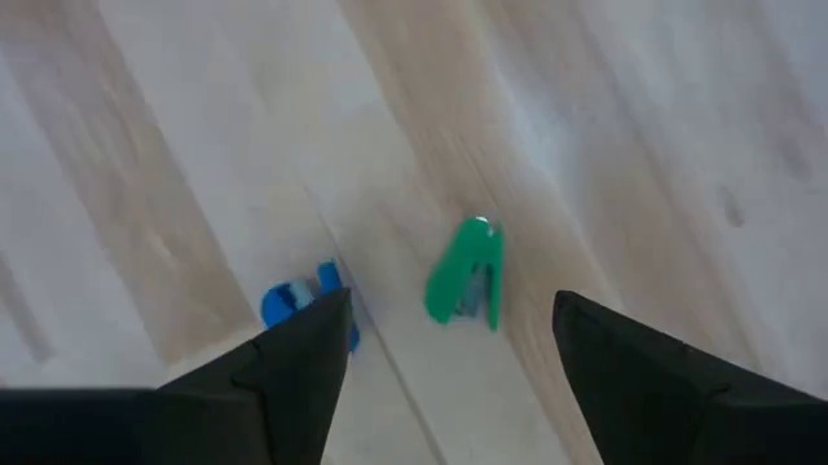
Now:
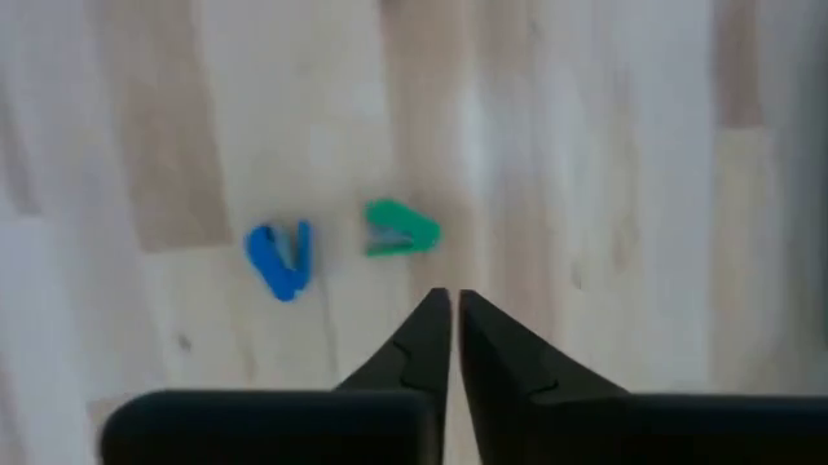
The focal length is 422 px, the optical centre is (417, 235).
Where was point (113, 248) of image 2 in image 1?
[134, 370]
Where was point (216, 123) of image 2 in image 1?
[189, 185]
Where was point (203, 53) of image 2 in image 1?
[150, 112]
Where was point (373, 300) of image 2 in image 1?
[448, 334]
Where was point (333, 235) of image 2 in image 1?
[367, 268]
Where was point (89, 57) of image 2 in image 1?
[45, 168]
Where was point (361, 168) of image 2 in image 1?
[370, 169]
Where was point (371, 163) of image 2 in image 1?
[380, 158]
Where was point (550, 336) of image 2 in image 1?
[727, 303]
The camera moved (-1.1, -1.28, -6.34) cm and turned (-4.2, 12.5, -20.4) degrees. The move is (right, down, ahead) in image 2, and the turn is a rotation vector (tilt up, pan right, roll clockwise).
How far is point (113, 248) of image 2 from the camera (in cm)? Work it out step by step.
Match in image 1: (134, 370)
Lens distortion: small
With the camera's turn undone = (134, 370) rotated by (4.2, -12.5, 20.4) degrees = (-51, 216)
Disparity in x = -51 − 113 = -164 px
Pixels from centre = -51 − 417 = -468 px
Depth = (focal length × move right − pixels from centre × move ahead) ÷ disparity = (422 × (-1.1) − (-468) × (-6.34)) ÷ (-164) = (-464.2 − 2967.12) ÷ (-164) = -3431.32 ÷ (-164) = 20.9 cm
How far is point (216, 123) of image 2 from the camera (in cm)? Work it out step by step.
Match in image 1: (189, 185)
Lens distortion: small
With the camera's turn undone = (189, 185) rotated by (4.2, -12.5, 20.4) degrees = (93, 35)
Disparity in x = 93 − 216 = -123 px
Pixels from centre = 93 − 417 = -324 px
Depth = (focal length × move right − pixels from centre × move ahead) ÷ disparity = (422 × (-1.1) − (-324) × (-6.34)) ÷ (-123) = (-464.2 − 2054.16) ÷ (-123) = -2518.36 ÷ (-123) = 20.5 cm
